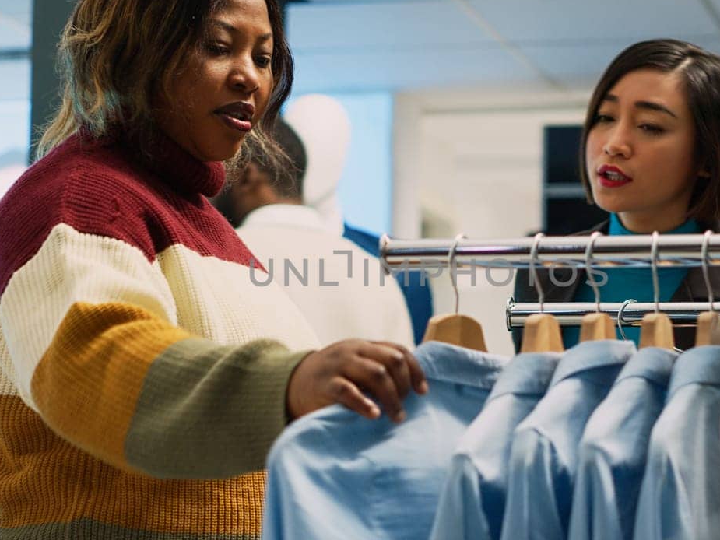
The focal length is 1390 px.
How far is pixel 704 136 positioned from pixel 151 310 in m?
1.23

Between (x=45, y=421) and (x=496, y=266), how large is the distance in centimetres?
41

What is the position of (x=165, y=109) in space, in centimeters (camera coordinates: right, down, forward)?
(-18, -15, 132)

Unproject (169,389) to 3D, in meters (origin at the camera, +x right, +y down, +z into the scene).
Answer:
(-0.14, 0.09, 1.00)

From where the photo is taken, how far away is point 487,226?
9.89 metres

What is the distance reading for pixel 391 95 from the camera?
7476 mm

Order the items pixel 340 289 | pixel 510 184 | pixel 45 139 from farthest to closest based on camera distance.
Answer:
pixel 510 184, pixel 340 289, pixel 45 139

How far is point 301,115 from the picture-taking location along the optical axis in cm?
394

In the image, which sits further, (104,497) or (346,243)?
(346,243)

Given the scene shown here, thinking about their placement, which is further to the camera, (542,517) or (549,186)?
(549,186)

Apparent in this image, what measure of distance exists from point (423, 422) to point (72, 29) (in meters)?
0.59

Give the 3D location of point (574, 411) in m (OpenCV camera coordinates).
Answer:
(0.16, 0.10, 1.02)

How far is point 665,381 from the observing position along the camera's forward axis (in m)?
1.04

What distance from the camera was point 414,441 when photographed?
40.5 inches

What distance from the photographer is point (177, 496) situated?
122 cm

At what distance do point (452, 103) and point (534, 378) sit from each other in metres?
6.78

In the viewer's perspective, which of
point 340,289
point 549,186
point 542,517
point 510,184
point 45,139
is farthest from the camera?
point 510,184

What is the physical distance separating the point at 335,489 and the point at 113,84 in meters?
0.50

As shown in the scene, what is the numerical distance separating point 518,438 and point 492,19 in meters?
5.15

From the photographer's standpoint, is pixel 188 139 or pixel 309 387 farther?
pixel 188 139

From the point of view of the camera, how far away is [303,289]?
9.42ft

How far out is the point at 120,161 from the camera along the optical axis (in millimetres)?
1291

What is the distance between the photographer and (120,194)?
3.98ft
